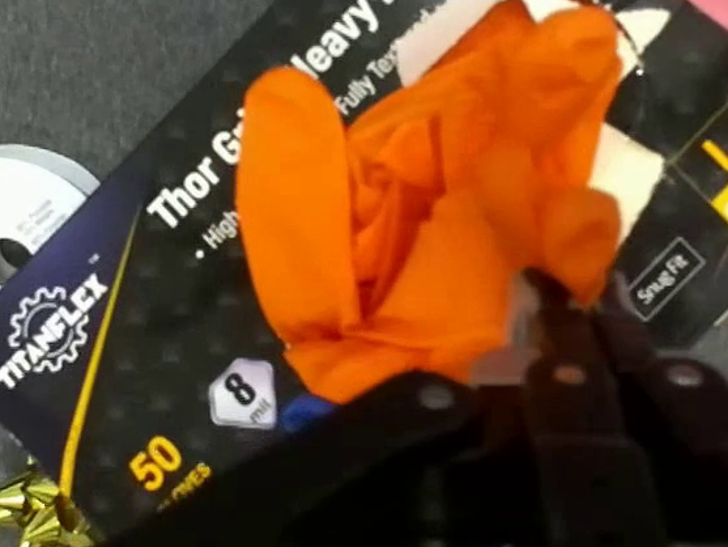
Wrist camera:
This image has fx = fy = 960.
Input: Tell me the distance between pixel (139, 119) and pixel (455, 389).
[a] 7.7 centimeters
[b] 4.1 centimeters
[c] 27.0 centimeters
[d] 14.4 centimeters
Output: c
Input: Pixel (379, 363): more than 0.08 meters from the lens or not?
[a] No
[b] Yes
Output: b
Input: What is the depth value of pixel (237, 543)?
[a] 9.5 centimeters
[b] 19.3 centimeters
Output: a
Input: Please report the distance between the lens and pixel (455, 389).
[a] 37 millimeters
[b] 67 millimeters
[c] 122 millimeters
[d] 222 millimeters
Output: c
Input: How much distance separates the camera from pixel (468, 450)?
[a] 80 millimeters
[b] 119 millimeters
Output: b
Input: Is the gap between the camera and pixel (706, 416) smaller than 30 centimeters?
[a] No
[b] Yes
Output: b
